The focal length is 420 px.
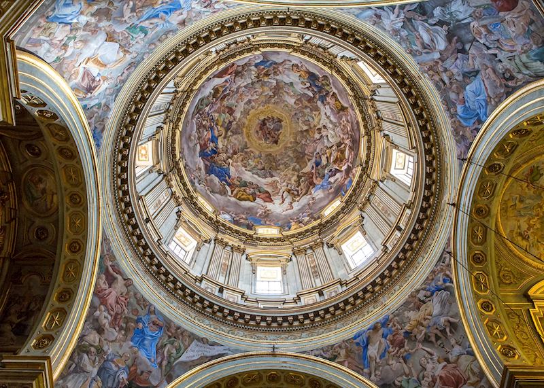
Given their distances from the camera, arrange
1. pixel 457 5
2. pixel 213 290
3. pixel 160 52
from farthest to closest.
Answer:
pixel 213 290 > pixel 160 52 > pixel 457 5

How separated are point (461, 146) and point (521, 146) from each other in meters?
1.89

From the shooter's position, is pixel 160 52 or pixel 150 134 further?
pixel 150 134

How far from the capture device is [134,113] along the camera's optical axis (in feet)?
52.6

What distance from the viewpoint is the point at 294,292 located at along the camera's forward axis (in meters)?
21.3

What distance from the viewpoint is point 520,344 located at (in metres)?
14.8

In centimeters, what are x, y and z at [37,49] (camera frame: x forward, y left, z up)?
(1090, 610, 376)

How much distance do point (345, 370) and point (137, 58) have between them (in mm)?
14066

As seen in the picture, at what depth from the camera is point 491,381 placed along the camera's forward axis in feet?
46.3

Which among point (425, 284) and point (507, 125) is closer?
point (507, 125)

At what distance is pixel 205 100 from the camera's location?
89.2 feet

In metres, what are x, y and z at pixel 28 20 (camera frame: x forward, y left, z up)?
(9.88, 5.73, 4.09)

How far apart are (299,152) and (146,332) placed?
18857 millimetres

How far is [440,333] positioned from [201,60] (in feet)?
51.6

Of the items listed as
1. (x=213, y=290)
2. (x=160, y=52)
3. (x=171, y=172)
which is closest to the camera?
(x=160, y=52)

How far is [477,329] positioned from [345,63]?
14.1 metres

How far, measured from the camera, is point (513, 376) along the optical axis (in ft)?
42.8

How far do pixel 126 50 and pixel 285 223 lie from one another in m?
16.8

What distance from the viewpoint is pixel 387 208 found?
21.2m

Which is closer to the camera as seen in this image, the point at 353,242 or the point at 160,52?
the point at 160,52

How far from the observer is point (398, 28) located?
1415 centimetres

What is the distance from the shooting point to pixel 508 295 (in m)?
16.0

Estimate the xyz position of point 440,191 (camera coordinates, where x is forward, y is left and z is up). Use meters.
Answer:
(16.83, -6.75, 0.11)
